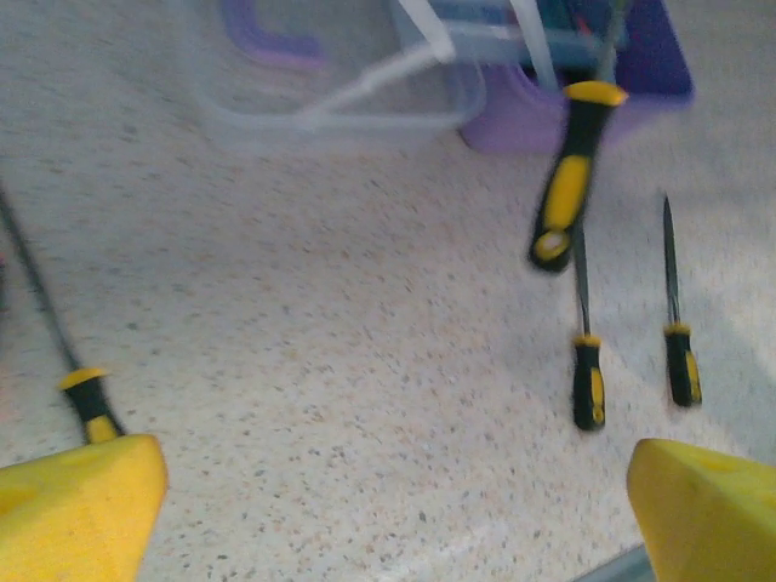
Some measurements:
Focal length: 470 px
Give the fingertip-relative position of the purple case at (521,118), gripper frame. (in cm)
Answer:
Right: 7.4 centimetres / up: 3.7 centimetres / forward: 23.0 centimetres
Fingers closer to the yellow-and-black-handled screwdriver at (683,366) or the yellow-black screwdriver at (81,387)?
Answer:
The yellow-black screwdriver
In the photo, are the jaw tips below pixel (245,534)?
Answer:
No
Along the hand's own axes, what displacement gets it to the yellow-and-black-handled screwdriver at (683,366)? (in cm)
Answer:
Right: 20.1 centimetres / down: 12.2 centimetres / forward: 20.2 centimetres
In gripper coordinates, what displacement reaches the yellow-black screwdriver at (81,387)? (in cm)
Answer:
Left: 13.3 centimetres / down: 5.5 centimetres / forward: 8.9 centimetres
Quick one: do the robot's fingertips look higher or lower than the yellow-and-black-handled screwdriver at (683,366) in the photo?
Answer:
Lower
